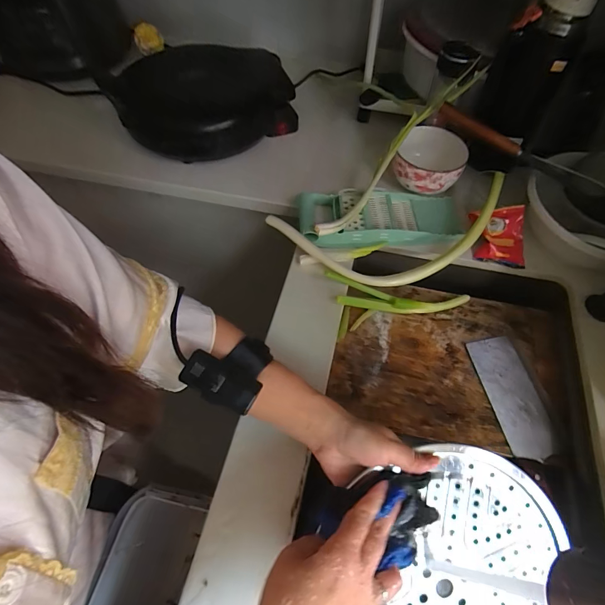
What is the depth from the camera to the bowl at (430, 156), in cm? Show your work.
Edge pixels: (392, 160), (467, 160)
Physical size parallel to the image plane ≈ 13.2 cm
Size in pixels = 467 - 392 = 75 px
Focal length ≈ 350 px
Distance from the camera = focal length * physical size / size in pixels = 350 * 13.2 / 75 = 61.6 cm
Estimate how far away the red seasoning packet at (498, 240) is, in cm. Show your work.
Edge pixels: (510, 205), (510, 267)
Physical size parallel to the image plane ≈ 9.9 cm
Size in pixels = 267 - 205 = 62 px
Distance from the camera = focal length * physical size / size in pixels = 350 * 9.9 / 62 = 55.9 cm
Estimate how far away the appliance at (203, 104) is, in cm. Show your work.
Edge pixels: (115, 109), (295, 91)
Physical size parallel to the image plane ≈ 33.1 cm
Size in pixels = sqrt((295 - 115)^2 + (109 - 91)^2) = 181 px
Distance from the camera = focal length * physical size / size in pixels = 350 * 33.1 / 181 = 64.0 cm
